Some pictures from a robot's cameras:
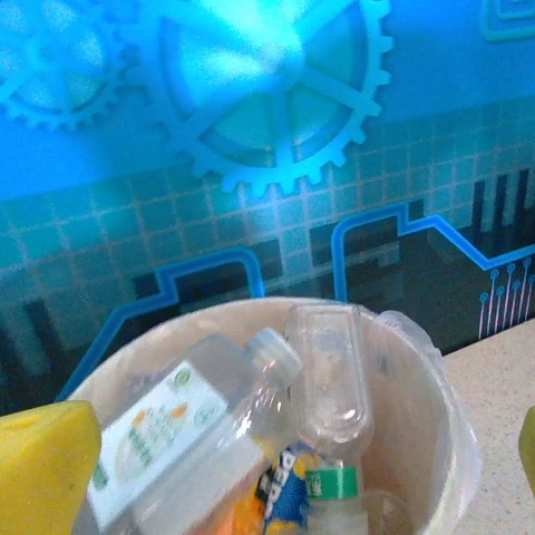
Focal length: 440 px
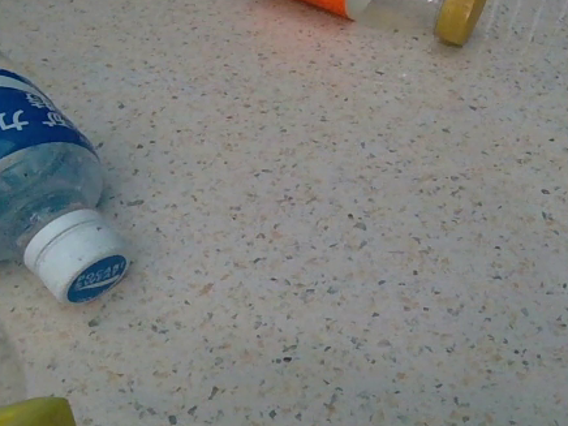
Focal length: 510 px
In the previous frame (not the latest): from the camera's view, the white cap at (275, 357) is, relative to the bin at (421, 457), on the left.
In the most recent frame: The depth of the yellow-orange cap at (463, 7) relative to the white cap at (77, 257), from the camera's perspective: farther.
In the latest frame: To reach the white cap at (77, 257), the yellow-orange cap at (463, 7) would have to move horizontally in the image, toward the left.
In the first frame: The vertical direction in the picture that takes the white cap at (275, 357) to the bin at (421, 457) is down.
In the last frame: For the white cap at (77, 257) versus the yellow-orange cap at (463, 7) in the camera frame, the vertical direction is down.
